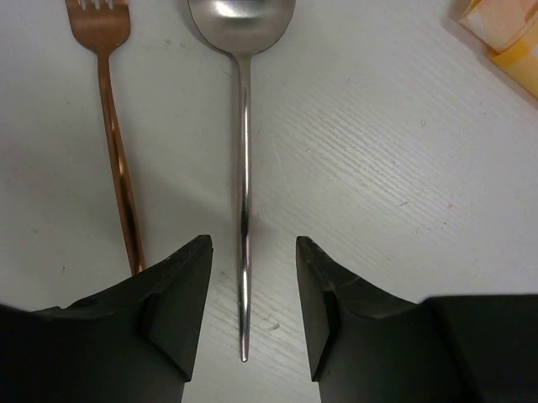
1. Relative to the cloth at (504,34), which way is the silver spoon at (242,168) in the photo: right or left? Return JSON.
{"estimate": "left"}
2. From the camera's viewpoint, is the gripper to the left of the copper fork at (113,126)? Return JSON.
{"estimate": false}
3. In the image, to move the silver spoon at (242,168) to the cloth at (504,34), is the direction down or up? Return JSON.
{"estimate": "up"}
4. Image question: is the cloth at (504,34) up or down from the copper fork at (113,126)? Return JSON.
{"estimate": "up"}
